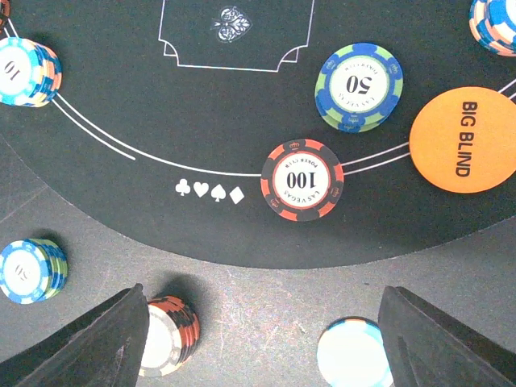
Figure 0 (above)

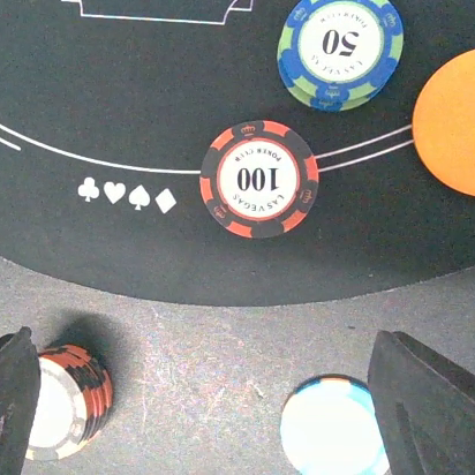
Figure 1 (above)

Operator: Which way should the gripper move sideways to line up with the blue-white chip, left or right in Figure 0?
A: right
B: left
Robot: A
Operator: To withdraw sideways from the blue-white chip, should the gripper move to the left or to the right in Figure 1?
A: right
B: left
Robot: B
